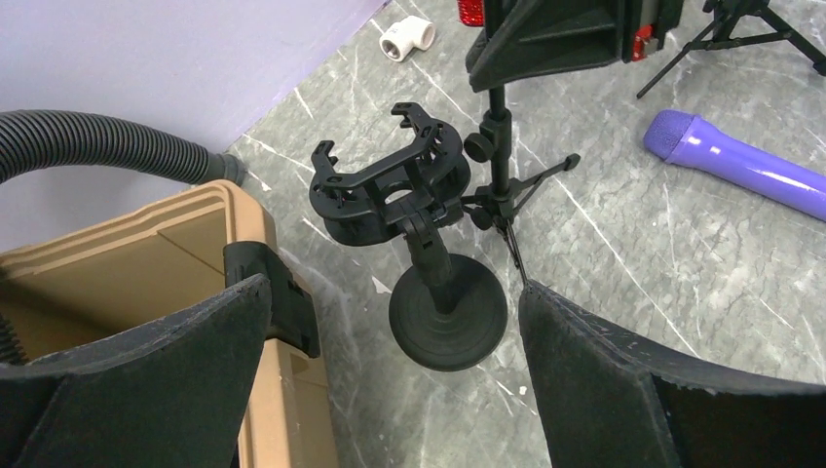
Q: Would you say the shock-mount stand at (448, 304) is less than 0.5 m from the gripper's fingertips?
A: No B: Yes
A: B
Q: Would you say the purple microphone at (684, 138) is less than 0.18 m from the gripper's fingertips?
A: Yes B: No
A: B
